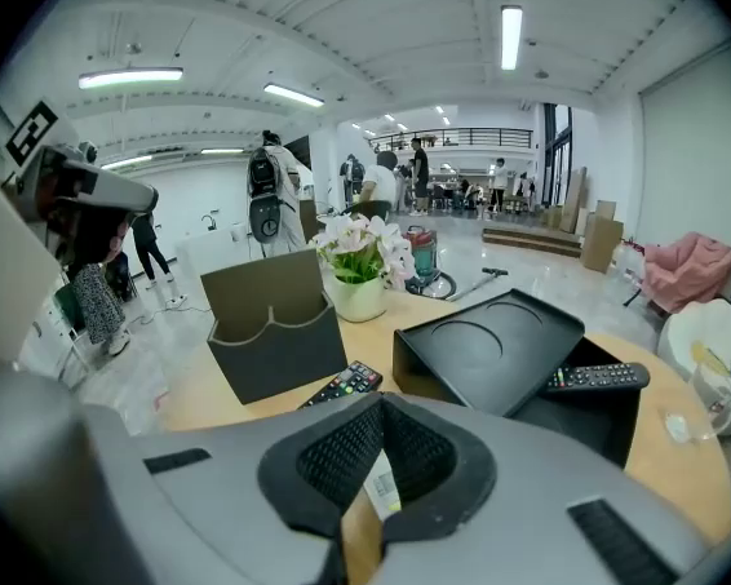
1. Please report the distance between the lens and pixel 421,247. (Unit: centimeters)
136.2 cm
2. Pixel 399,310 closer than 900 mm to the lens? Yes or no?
yes
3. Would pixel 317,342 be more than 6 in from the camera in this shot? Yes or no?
yes
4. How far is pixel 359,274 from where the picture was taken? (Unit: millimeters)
348 mm
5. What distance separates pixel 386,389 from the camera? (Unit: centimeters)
23.6 cm
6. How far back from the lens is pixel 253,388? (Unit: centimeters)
22.5 cm
